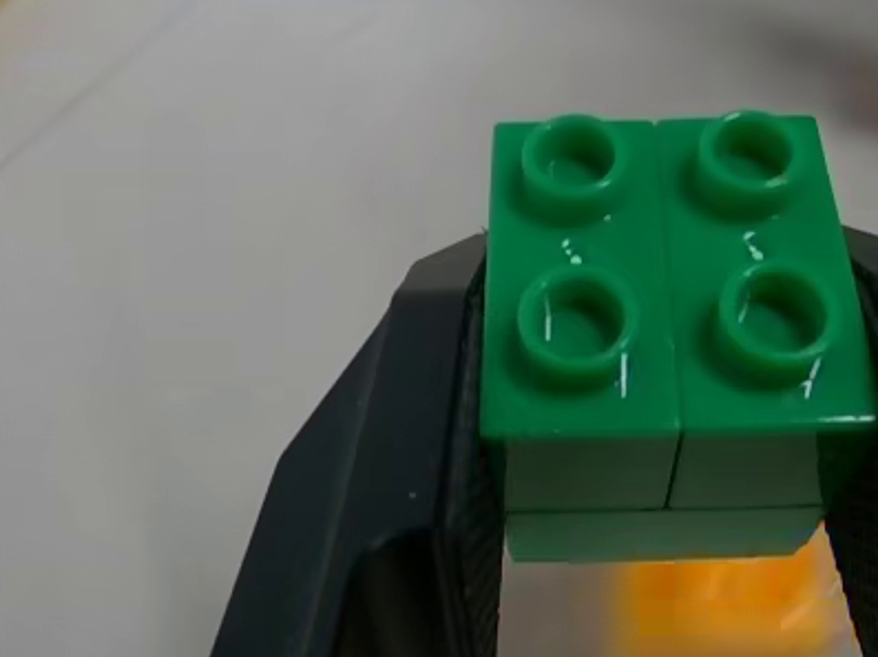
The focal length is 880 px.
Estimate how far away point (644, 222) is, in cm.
7.9
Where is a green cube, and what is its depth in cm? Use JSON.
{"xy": [580, 410], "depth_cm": 6.8}
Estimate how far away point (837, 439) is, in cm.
6.9
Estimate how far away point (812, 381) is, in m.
0.069
